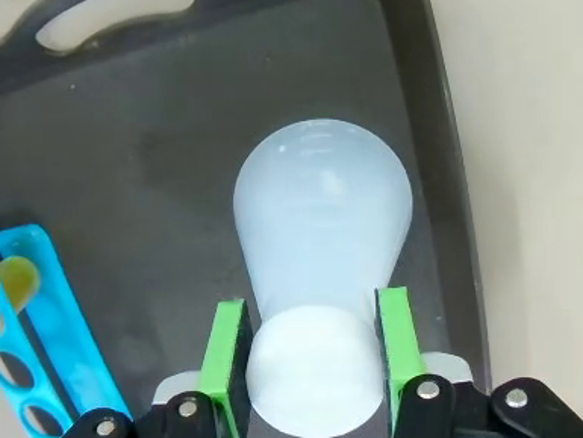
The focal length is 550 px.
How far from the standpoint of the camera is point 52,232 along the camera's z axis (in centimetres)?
30.0

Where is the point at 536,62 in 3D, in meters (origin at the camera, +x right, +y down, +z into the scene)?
(0.124, -0.076, 0.249)

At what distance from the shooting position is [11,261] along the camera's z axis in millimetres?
268

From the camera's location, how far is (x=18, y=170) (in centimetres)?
28.8

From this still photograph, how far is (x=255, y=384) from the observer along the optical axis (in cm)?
13.1

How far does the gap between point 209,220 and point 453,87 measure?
143 mm

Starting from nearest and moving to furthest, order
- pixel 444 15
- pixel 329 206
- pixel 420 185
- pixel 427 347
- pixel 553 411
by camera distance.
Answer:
1. pixel 553 411
2. pixel 329 206
3. pixel 444 15
4. pixel 420 185
5. pixel 427 347

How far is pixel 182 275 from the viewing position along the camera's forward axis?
0.992 ft

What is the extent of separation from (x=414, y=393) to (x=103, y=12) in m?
0.233

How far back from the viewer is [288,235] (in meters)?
0.188

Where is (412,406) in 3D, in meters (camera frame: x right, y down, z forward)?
(0.024, 0.037, 0.102)

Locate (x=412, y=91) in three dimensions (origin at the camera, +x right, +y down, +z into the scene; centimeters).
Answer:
(5.8, -5.9, 25.1)

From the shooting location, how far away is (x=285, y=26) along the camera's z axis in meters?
0.250

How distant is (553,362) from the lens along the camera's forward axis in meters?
0.312

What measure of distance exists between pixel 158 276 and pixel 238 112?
0.105 metres

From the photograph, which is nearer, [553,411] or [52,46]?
[553,411]

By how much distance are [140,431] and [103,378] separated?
0.802ft

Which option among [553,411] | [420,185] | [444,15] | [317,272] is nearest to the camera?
[553,411]

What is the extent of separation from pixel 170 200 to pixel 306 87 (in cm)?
9.4

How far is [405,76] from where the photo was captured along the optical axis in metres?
0.250

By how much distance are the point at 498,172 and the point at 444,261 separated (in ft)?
0.178

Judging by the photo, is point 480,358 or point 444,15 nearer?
point 444,15

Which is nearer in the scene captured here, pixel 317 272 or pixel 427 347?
pixel 317 272
